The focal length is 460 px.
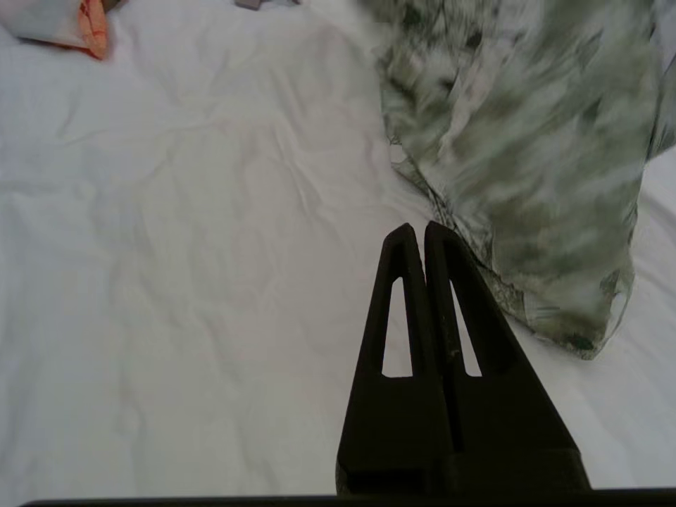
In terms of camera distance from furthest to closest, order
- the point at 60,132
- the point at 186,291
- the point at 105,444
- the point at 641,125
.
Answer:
the point at 60,132 → the point at 186,291 → the point at 105,444 → the point at 641,125

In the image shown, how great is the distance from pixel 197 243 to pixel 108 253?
2.58 inches

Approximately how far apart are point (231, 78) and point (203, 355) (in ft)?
0.960

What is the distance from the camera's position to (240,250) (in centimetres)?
37.5

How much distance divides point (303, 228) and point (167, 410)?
17.1cm

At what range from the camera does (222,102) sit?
0.460 metres

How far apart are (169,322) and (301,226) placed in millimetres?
128

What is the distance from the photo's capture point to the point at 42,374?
31.7cm

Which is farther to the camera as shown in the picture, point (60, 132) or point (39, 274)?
point (60, 132)

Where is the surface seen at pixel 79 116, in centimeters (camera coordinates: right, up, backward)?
(-23.3, 12.4, -43.5)

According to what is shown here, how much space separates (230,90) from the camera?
469mm

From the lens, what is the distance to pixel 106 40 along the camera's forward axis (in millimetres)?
494

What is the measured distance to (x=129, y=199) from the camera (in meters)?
0.392

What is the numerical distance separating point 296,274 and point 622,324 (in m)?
0.275

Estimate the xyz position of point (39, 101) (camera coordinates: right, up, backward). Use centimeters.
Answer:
(-27.0, 13.8, -43.9)

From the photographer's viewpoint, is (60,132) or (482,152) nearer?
(482,152)

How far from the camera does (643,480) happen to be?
30.6 centimetres

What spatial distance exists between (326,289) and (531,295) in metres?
0.155

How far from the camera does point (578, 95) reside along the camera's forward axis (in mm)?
252

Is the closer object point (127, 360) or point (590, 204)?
point (590, 204)

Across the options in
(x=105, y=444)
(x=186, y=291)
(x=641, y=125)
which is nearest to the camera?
(x=641, y=125)

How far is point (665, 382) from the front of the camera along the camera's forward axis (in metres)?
0.339

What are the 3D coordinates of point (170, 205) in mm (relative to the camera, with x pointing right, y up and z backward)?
(-139, 40, -392)
